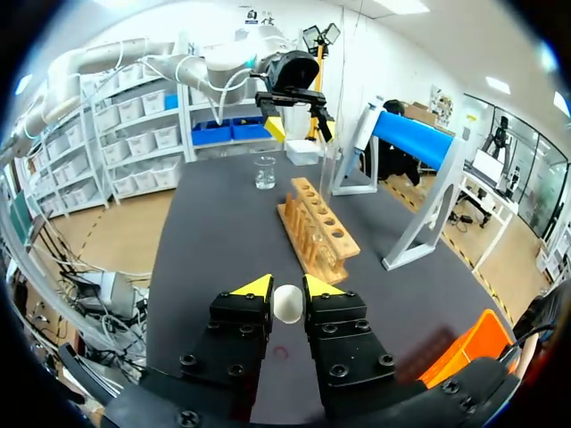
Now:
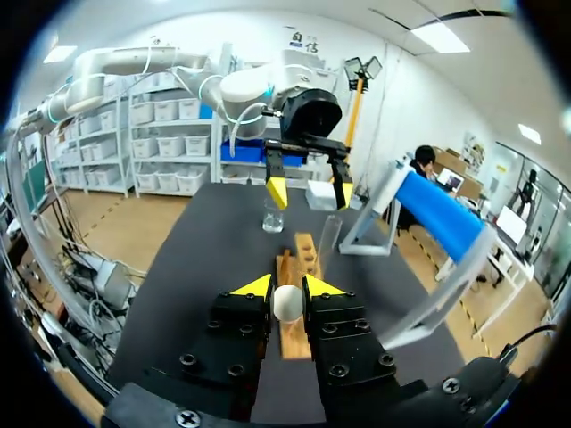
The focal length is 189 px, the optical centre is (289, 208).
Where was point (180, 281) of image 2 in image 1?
[192, 248]
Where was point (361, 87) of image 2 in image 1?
[322, 53]
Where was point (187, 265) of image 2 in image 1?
[195, 232]
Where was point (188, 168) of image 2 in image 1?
[162, 162]
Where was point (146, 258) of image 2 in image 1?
[144, 260]
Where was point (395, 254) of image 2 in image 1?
[381, 190]
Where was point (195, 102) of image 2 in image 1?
[159, 95]
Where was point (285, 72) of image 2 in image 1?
[265, 42]
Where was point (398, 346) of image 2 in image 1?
[408, 264]
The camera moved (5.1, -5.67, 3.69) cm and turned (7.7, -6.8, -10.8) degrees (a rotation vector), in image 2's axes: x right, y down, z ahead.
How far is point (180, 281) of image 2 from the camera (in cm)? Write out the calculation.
Same point in image 1: (192, 248)
Lens distortion: too large to triangulate
Estimated depth ≈ 32.9 cm
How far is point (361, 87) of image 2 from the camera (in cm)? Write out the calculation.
Same point in image 1: (322, 53)
Lens distortion: too large to triangulate
Estimated depth ≈ 150.7 cm
